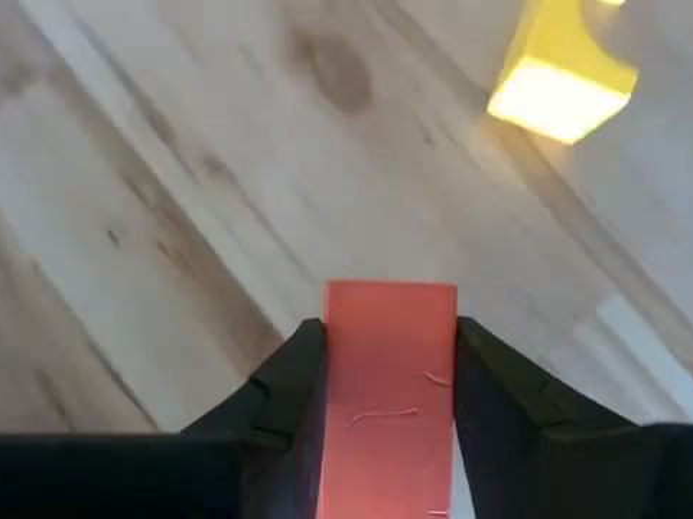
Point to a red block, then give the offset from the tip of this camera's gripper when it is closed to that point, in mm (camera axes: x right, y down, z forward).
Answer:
(386, 382), offset (-1, 6, -10)

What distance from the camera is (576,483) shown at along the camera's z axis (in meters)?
0.056

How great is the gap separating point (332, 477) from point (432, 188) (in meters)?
0.089

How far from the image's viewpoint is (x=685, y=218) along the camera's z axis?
14.7 centimetres

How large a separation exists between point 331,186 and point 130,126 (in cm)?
6.6

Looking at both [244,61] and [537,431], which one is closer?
[537,431]

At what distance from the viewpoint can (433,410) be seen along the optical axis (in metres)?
0.099

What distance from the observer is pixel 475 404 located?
84 millimetres

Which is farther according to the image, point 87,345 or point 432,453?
point 87,345

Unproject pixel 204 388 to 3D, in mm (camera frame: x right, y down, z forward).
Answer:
(-42, 38, 138)

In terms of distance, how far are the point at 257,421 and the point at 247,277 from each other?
0.084 m

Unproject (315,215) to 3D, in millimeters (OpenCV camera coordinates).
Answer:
(-10, -14, 145)

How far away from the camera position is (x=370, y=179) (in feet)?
0.481

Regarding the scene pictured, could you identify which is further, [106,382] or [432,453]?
[106,382]

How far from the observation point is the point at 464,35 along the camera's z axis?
153 millimetres

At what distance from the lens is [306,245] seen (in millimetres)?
144

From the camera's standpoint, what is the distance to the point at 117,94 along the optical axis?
0.149 m

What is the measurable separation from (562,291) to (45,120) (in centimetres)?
17.1
